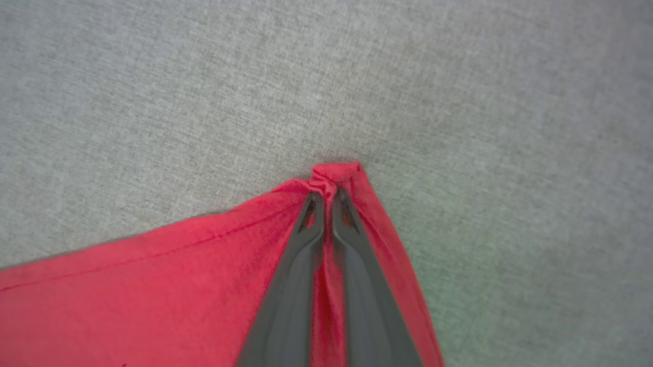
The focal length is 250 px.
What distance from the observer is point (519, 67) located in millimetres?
97

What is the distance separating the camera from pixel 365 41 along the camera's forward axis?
10.1cm

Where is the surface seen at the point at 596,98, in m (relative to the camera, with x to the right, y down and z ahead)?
(0.109, -0.033, 0.094)

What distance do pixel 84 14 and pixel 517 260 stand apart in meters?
0.220

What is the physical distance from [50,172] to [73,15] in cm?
7.3

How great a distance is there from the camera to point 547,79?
9.6cm

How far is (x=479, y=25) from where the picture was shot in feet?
0.316

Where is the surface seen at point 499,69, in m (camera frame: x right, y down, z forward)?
(0.070, -0.045, 0.097)

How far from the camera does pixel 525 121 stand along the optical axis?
98 mm

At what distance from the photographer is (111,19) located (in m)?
0.104

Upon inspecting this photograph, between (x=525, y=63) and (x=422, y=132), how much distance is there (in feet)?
0.161

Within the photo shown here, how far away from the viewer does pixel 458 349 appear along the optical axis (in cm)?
10.3

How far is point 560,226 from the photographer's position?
0.327 ft

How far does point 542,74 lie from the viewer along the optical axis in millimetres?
96

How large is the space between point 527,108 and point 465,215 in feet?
0.164

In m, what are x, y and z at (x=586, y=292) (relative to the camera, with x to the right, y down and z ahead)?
(0.110, 0.047, 0.098)

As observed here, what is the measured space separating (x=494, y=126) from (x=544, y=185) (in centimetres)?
3.3

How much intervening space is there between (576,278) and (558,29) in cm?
10.2
